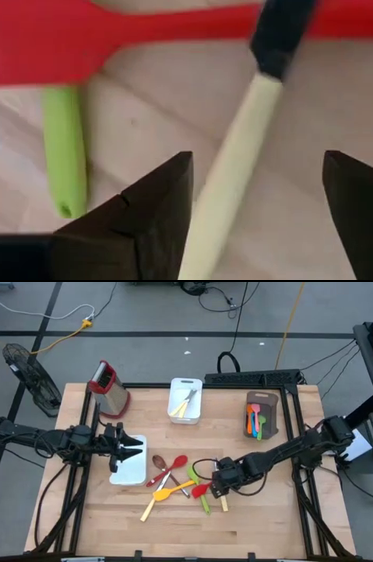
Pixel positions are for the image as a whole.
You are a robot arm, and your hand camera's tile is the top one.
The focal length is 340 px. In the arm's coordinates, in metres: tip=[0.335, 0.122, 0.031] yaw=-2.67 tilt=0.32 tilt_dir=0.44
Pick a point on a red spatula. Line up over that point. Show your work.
Red spatula: pixel (150, 24)
Going straight down, the gripper lands at: (276, 123)
Gap right in the image ≈ -0.046 m
Gap up in the image ≈ 0.039 m
Image right, in the arm's axes = (cos(yaw), sin(yaw)) = (cos(-2.67), sin(-2.67)) = (-0.891, -0.454)
Image up, in the arm's axes = (-sin(yaw), cos(yaw)) = (0.454, -0.891)
Move = gap right × image right + gap up × image up = -0.046 × (-0.891, -0.454) + 0.039 × (0.454, -0.891) = (0.059, -0.014) m
New position = tip + move = (0.335, 0.122) + (0.059, -0.014) = (0.394, 0.108) m
Length of the move = √(0.059² + (-0.014)²) = 0.061 m
Lined up before the move (within 0.02 m)? 0.061 ≥ 0.02, so no
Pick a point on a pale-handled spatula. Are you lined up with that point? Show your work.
Pale-handled spatula: pixel (239, 140)
Going straight down, the gripper lands at: (276, 123)
Gap right in the image ≈ -0.012 m
Gap up in the image ≈ -0.004 m
Image right, in the arm's axes = (cos(yaw), sin(yaw)) = (cos(-2.67), sin(-2.67)) = (-0.891, -0.454)
Image up, in the arm's axes = (-sin(yaw), cos(yaw)) = (0.454, -0.891)
Move = gap right × image right + gap up × image up = -0.012 × (-0.891, -0.454) + (-0.004) × (0.454, -0.891) = (0.009, 0.009) m
New position = tip + move = (0.335, 0.122) + (0.009, 0.009) = (0.344, 0.131) m
Length of the move = √(0.009² + 0.009²) = 0.013 m
Lined up (within 0.02 m)? 0.013 < 0.02, so yes
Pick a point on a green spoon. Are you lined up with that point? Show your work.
Green spoon: pixel (58, 104)
Going straight down, the gripper lands at: (276, 123)
Gap right in the image ≈ -0.094 m
Gap up in the image ≈ 0.003 m
Image right, in the arm's axes = (cos(yaw), sin(yaw)) = (cos(-2.67), sin(-2.67)) = (-0.891, -0.454)
Image up, in the arm's axes = (-sin(yaw), cos(yaw)) = (0.454, -0.891)
Move = gap right × image right + gap up × image up = -0.094 × (-0.891, -0.454) + 0.003 × (0.454, -0.891) = (0.085, 0.040) m
New position = tip + move = (0.335, 0.122) + (0.085, 0.040) = (0.420, 0.162) m
Length of the move = √(0.085² + 0.040²) = 0.094 m
Lined up (within 0.02 m)? 0.094 ≥ 0.02, so no
